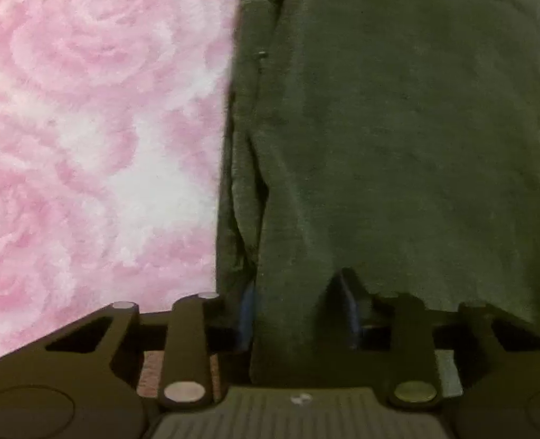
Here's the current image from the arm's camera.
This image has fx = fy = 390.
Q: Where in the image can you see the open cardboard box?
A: The camera can't see the open cardboard box from here.
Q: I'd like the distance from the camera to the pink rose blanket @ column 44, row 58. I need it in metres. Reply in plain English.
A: The pink rose blanket @ column 44, row 58 lies at roughly 0.150 m from the camera.
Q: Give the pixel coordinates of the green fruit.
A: The camera can't see the green fruit from here.
